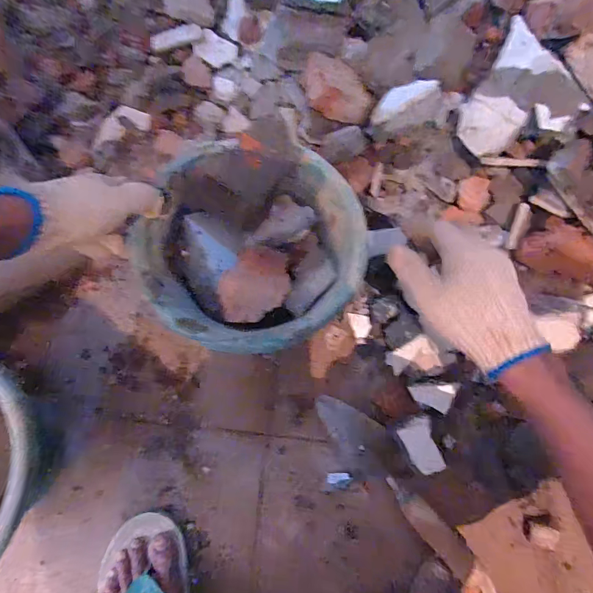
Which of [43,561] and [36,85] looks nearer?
[43,561]

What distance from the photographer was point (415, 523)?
494mm

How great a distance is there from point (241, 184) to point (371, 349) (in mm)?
302

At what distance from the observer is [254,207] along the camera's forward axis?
1.550ft

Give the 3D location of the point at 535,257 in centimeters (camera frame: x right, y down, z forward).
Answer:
(33.9, -5.6, 53.8)

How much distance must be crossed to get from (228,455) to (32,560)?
26.8 centimetres

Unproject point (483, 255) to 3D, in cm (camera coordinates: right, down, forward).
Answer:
(16.7, -3.6, 34.0)

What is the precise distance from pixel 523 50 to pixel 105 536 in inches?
32.79

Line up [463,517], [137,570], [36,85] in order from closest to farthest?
[137,570] < [463,517] < [36,85]

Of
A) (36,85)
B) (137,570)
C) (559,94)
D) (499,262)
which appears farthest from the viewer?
(36,85)

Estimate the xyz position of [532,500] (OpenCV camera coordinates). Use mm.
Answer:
(321, 277, 516)

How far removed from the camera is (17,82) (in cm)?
62.6

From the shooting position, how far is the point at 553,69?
47.7 cm

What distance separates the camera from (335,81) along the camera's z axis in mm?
517

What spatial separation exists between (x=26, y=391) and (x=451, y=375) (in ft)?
1.944

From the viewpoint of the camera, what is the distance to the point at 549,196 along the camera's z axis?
20.74 inches

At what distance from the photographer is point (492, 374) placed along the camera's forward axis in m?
0.317

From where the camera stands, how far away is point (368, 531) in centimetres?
50.3

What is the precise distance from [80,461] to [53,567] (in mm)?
123

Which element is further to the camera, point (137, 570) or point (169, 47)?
point (169, 47)

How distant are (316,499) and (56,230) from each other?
45.3cm

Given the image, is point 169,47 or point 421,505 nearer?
point 421,505

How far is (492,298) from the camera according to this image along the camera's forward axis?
317 millimetres
